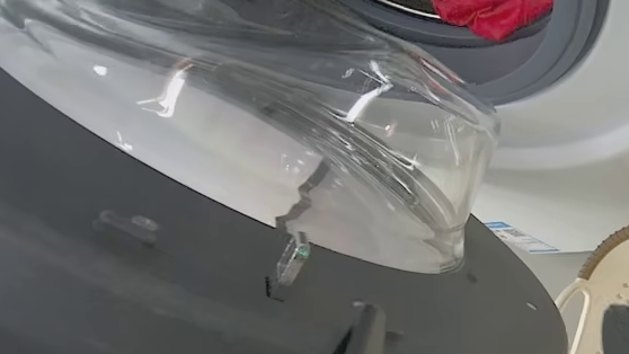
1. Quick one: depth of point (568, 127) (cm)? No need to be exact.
45 centimetres
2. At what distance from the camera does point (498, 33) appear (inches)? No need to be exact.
19 inches
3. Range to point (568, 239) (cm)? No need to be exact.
67 centimetres
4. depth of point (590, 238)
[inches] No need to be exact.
25 inches
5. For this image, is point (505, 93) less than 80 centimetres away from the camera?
yep
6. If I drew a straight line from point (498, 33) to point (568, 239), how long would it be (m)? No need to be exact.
0.33 metres
